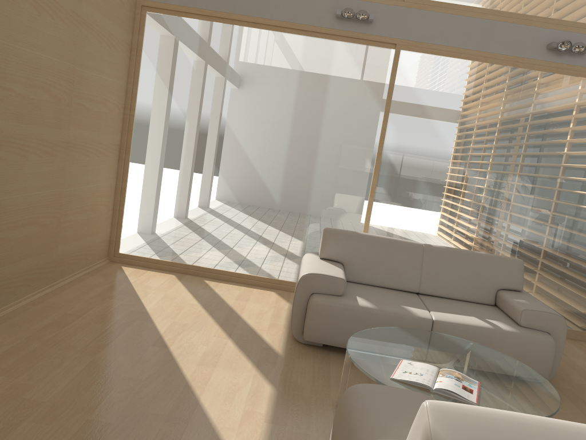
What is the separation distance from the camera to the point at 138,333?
12.0 feet

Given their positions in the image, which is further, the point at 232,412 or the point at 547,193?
the point at 547,193

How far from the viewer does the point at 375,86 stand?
5.08m

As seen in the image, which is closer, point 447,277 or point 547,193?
point 447,277

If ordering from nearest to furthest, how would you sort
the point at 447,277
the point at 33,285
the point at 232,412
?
the point at 232,412
the point at 33,285
the point at 447,277

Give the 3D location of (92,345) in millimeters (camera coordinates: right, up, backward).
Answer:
(-1318, -826, -3335)

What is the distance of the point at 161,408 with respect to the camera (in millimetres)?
2717

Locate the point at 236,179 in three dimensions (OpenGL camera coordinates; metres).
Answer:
(-0.59, 0.42, -5.27)

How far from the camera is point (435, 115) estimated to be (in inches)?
199

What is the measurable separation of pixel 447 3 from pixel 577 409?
12.2 ft

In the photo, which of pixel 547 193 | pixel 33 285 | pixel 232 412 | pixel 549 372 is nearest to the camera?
pixel 232 412

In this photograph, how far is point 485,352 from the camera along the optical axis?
10.8ft

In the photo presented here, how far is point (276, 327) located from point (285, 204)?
1489mm

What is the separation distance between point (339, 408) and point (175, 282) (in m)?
3.28

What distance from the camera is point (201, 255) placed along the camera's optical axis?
5396 millimetres

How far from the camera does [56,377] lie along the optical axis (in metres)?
2.86

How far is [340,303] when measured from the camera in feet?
12.4

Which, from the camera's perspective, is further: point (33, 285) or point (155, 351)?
point (33, 285)

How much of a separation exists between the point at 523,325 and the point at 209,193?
10.5ft

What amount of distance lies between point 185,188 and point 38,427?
3.21 m

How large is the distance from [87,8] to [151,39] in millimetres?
1053

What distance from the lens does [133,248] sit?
543 centimetres

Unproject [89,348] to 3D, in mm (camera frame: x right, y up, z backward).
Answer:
(-1318, -832, -3288)
